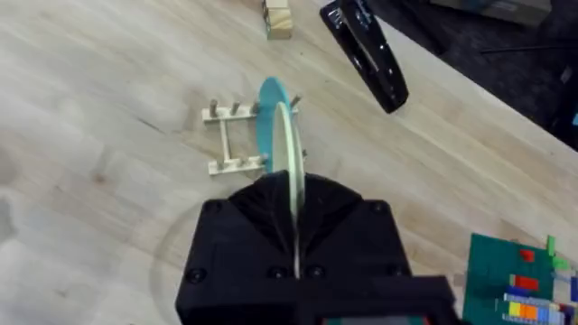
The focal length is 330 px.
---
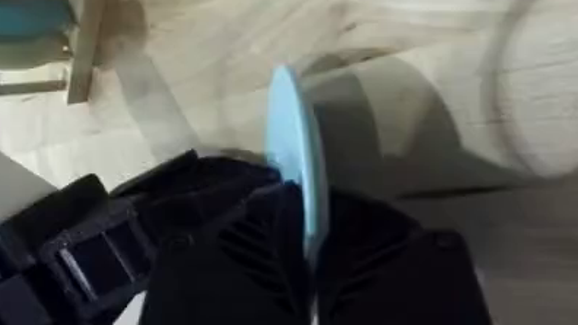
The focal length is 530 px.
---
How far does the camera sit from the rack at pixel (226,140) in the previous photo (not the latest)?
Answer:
42.3 cm
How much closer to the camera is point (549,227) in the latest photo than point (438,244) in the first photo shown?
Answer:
30.9 cm
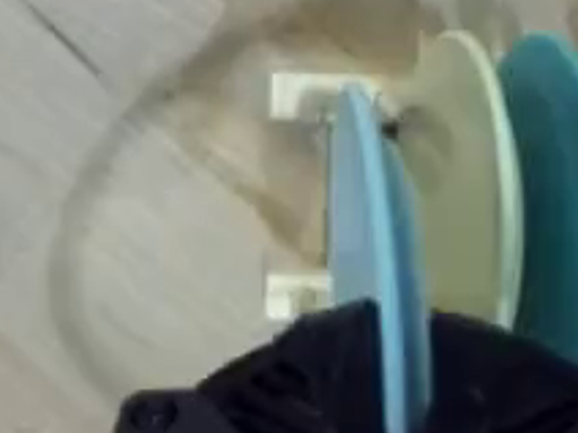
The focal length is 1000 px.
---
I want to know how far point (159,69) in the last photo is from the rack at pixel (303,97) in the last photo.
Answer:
5.1 cm
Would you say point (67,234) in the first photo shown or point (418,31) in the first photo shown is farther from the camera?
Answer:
point (418,31) in the first photo shown
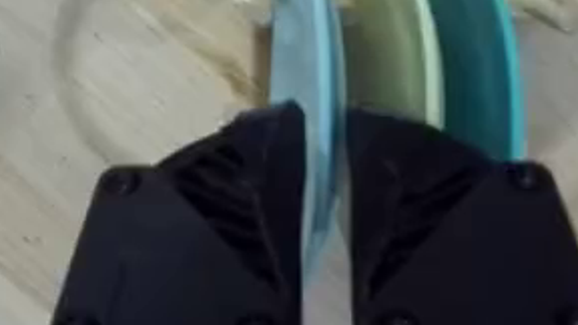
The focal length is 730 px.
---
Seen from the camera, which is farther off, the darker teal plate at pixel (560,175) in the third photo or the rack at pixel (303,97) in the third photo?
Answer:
the rack
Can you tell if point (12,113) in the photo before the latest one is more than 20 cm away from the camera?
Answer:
yes
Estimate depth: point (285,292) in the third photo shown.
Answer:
33.6 cm
